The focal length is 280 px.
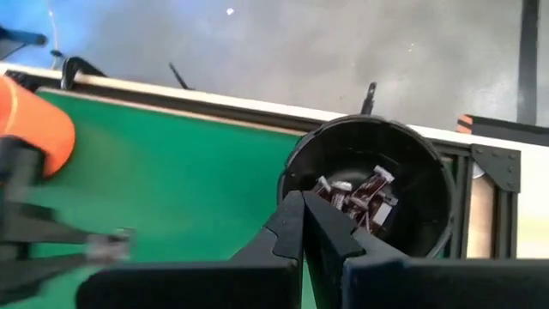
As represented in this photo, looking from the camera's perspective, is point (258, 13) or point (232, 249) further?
point (258, 13)

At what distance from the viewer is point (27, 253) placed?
22.1 centimetres

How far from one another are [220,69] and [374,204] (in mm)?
1426

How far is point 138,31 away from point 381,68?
62.44 inches

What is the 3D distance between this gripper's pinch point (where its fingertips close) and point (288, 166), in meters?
0.20

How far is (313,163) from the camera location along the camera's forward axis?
0.37 metres

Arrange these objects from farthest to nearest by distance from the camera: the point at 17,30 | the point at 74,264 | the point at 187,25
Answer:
the point at 17,30, the point at 187,25, the point at 74,264

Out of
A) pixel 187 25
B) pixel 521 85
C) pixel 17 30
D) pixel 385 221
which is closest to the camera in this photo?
pixel 385 221

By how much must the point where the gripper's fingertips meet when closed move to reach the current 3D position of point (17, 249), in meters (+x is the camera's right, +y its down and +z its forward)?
(-0.213, 0.054, 0.103)

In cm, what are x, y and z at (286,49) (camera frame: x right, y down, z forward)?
(3.8, -59.9, 157.3)

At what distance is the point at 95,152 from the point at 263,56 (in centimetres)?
122.3

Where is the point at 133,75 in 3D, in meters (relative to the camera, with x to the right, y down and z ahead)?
(-0.919, -0.501, 1.732)

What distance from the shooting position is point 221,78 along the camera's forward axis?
5.213 ft

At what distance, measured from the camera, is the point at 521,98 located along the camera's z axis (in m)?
1.25

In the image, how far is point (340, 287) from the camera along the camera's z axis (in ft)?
0.20

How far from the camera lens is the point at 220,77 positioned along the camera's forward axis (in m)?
1.59

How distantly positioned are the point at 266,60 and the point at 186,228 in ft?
4.27

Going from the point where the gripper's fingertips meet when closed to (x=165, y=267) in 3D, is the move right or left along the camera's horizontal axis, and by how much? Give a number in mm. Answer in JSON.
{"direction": "left", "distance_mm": 25}

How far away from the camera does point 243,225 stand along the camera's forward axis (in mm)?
434

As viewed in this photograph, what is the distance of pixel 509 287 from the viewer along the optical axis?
1.36 inches

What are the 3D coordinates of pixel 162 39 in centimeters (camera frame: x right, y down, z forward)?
(-75.9, -75.1, 178.8)

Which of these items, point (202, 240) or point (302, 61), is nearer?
point (202, 240)

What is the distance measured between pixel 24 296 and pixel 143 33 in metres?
2.00

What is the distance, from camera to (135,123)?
1.761 ft

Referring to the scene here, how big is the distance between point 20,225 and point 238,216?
27.1cm

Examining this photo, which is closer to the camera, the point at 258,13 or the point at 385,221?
the point at 385,221

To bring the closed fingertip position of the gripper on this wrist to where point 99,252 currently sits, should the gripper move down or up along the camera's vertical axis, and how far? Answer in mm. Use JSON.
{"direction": "down", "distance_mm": 59}
